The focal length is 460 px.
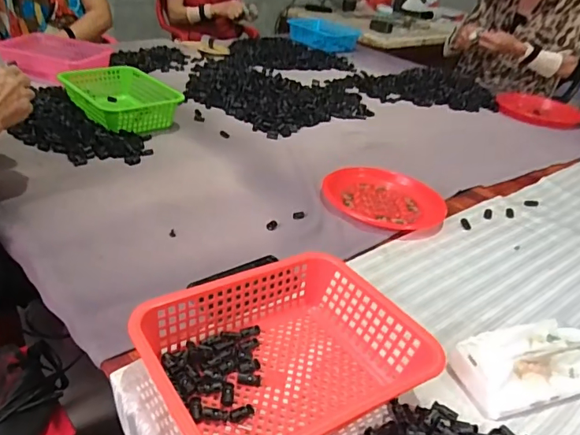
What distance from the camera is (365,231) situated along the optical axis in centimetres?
83.0

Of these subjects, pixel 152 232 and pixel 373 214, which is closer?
pixel 152 232

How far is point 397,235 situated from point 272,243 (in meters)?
0.227

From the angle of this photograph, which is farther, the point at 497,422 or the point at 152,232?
the point at 152,232

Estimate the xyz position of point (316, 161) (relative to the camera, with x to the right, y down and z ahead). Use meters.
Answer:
(0.047, -0.117, 1.044)

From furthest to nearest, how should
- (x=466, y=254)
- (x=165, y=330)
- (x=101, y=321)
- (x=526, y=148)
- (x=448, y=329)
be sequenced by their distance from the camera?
(x=526, y=148), (x=466, y=254), (x=448, y=329), (x=101, y=321), (x=165, y=330)

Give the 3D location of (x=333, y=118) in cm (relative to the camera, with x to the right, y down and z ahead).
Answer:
(10.3, -25.9, 130.0)

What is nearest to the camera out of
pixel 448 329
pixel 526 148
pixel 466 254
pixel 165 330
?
pixel 165 330

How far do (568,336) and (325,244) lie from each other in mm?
335

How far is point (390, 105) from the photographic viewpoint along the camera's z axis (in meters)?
1.474

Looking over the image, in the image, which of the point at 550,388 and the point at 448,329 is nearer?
the point at 550,388

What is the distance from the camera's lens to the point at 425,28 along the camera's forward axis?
102.14 inches

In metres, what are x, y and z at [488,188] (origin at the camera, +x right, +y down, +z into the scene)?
(0.405, -0.055, 1.083)

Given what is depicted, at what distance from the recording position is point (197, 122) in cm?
112.7

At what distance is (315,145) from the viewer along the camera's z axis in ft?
3.699

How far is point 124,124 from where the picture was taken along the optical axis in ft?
3.257

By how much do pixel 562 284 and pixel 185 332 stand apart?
615 mm

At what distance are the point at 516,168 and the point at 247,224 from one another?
0.702m

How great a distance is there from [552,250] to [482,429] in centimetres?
45.7

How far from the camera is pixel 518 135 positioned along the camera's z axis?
136.4 centimetres

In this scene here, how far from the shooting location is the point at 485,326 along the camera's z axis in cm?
70.2

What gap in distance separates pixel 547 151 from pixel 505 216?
42.1 cm

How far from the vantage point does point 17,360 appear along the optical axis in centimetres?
67.9
